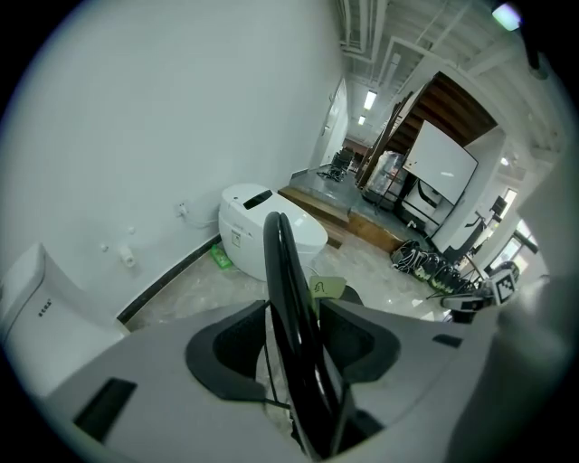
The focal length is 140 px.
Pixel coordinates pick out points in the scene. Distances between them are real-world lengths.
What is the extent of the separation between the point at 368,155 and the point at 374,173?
8.602ft

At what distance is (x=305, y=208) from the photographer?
1.814m

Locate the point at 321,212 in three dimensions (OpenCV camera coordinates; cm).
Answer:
(38.6, -27.0, 175.8)

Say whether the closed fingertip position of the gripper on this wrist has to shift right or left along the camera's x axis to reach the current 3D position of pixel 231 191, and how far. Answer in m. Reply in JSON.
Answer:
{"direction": "left", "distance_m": 0.368}

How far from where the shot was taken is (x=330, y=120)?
2.435m

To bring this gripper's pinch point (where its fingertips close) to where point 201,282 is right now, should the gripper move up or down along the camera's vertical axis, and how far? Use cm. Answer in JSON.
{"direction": "down", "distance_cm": 28.5}

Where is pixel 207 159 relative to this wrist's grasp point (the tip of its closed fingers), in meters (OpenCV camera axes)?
(-0.483, -0.469, 0.529)

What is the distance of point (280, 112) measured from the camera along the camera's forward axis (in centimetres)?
96.4

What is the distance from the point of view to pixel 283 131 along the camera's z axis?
1189mm

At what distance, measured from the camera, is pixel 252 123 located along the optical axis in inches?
31.00

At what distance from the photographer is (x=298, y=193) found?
6.382 ft

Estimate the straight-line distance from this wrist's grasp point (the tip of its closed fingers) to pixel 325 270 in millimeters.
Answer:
1194

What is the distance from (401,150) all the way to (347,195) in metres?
1.930

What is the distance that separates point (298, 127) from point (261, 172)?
2.659 feet

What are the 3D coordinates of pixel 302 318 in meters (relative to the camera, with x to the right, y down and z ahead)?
(0.008, 0.066, 0.095)

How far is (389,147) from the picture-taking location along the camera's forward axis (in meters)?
2.533

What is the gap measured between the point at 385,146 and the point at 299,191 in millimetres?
2651

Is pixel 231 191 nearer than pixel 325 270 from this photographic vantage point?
Yes

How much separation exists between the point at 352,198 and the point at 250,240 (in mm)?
2195

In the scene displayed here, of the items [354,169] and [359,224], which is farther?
[354,169]

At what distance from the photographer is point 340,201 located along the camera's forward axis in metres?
1.999

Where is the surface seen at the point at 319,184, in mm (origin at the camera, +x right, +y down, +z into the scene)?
(500, -883, 2370)

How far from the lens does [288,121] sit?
115.8 cm

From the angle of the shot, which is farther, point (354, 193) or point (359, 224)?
point (354, 193)

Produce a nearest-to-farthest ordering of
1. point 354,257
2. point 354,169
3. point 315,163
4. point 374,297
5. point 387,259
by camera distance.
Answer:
point 374,297 → point 354,257 → point 387,259 → point 315,163 → point 354,169

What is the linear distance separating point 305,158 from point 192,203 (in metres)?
2.110

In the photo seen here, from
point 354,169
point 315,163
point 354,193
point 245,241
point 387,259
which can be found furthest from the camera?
point 354,169
